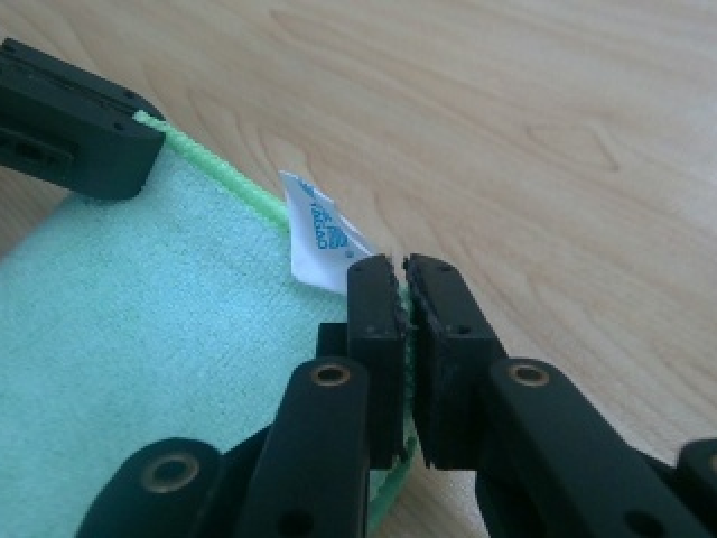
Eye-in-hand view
- Please compute the straight-line distance between the surface at x=393, y=88 and the white tag seen at x=319, y=229.
- 0.098 meters.
- How far away does the surface at x=68, y=158 sit from the point where this was shot?
- 0.117 meters.
- Which one is more distant from the lens: the surface at x=393, y=88 or the surface at x=231, y=373?
- The surface at x=393, y=88.
- Can you tell me whether the surface at x=458, y=169 or the white tag seen at x=319, y=229 is closer to the camera?
- The white tag seen at x=319, y=229.
- Roughly how far is the surface at x=545, y=449 from the surface at x=458, y=169 in the actual scene?
- 0.114 meters.
- Depth to the surface at x=628, y=229, please.
- 0.138 meters.
